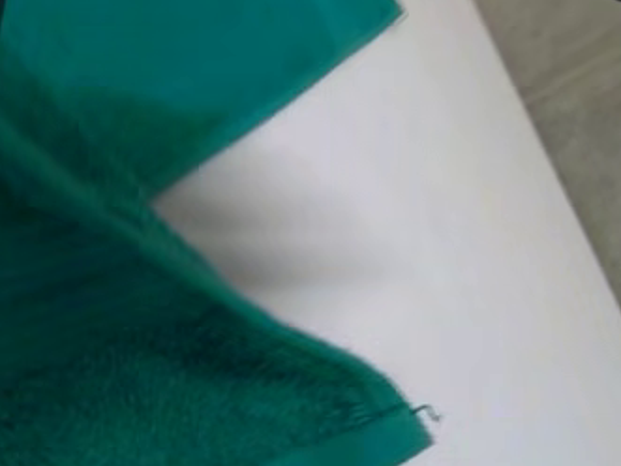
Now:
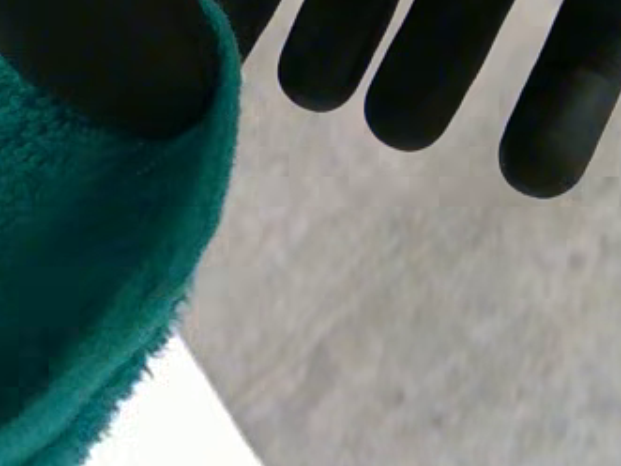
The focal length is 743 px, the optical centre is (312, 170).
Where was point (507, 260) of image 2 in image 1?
out of view
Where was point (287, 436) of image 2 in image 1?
[591, 138]
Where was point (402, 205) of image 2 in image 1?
out of view
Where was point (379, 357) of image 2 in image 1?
out of view
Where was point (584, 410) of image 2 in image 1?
out of view
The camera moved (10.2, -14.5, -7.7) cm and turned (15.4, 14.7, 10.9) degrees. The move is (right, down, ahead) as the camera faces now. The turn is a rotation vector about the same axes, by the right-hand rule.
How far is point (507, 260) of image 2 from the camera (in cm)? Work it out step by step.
Same point in image 1: out of view, so can't triangulate
Depth by eye ≈ 66.1 cm
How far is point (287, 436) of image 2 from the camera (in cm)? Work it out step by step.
Same point in image 1: (591, 138)
Lens distortion: small
Corrected for the turn = (591, 138) rotated by (-15.4, -14.7, -10.9) degrees = (400, 303)
Disparity in y = 303 - 436 = -133 px
Pixels from centre = 303 - 170 = 133 px
Depth = (focal length · move down - pixels from centre · move ahead) / disparity = (743 · (-14.5) - 133 · (-7.7)) / (-133) = (-10773.5 - (-1024.1)) / (-133) = -9749.4 / (-133) = 73.3 cm
